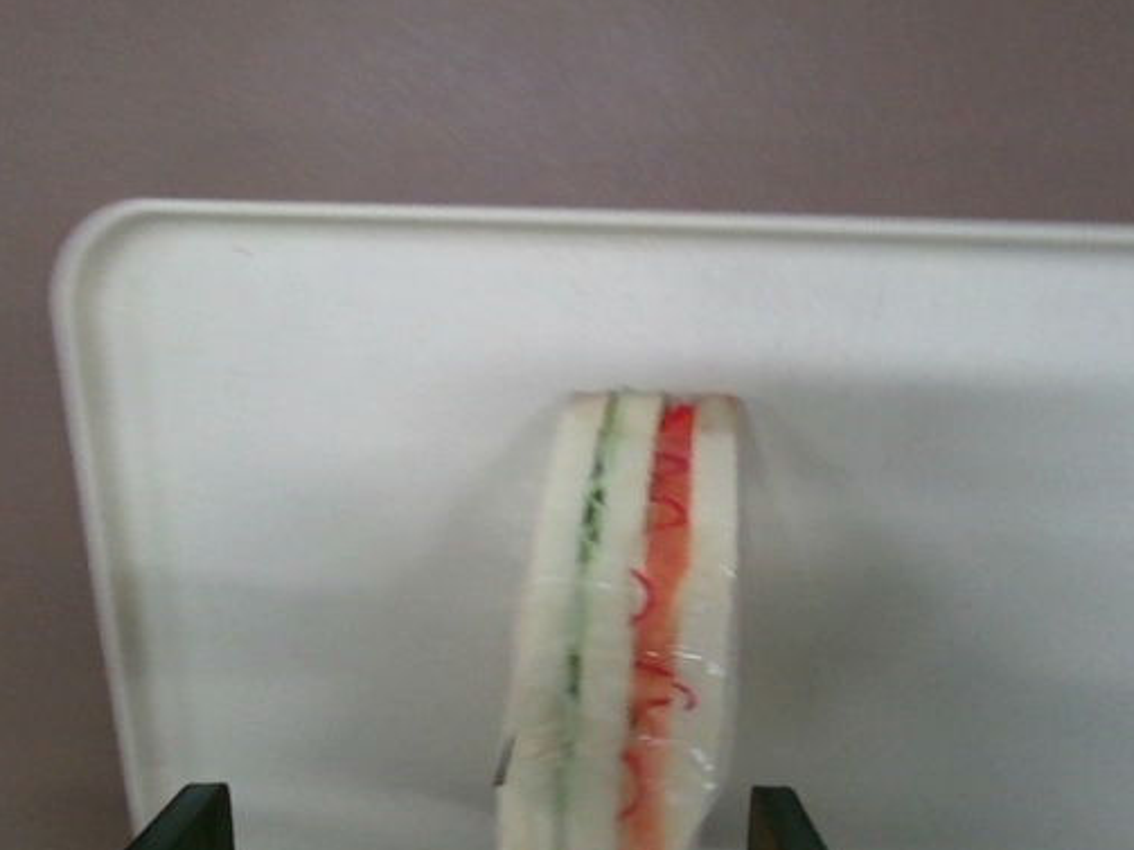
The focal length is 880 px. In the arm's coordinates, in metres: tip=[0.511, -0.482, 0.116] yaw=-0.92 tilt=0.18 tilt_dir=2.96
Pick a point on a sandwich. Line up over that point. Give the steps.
Sandwich: pixel (621, 684)
Spot straight below the gripper: (512, 754)
Gap right in the image ~ 0.021 m
Gap up in the image ~ 0.016 m
Image right, in the arm's axes = (cos(yaw), sin(yaw)) = (cos(-0.92), sin(-0.92)) = (0.606, -0.796)
Image up, in the arm's axes = (-sin(yaw), cos(yaw)) = (0.796, 0.606)
Move = gap right * image right + gap up * image up = 0.021 * (0.606, -0.796) + 0.016 * (0.796, 0.606) = (0.025, -0.007) m
Goal = tip + move = (0.511, -0.482) + (0.025, -0.007) = (0.536, -0.489) m
Length of the move = sqrt(0.025**2 + (-0.007)**2) = 0.026 m
Lined up to begin with (within 0.02 m)? 0.026 >= 0.02, so no
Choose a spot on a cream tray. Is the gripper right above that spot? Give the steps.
Cream tray: pixel (287, 528)
Spot straight below the gripper: (512, 754)
Gap right in the image ~ -0.090 m
Gap up in the image ~ 0.016 m
Image right, in the arm's axes = (cos(yaw), sin(yaw)) = (cos(-0.92), sin(-0.92)) = (0.606, -0.796)
Image up, in the arm's axes = (-sin(yaw), cos(yaw)) = (0.796, 0.606)
Move = gap right * image right + gap up * image up = -0.090 * (0.606, -0.796) + 0.016 * (0.796, 0.606) = (-0.042, 0.081) m
Goal = tip + move = (0.511, -0.482) + (-0.042, 0.081) = (0.469, -0.401) m
Length of the move = sqrt((-0.042)**2 + 0.081**2) = 0.091 m
Lined up (within 0.02 m)? 0.091 >= 0.02, so no
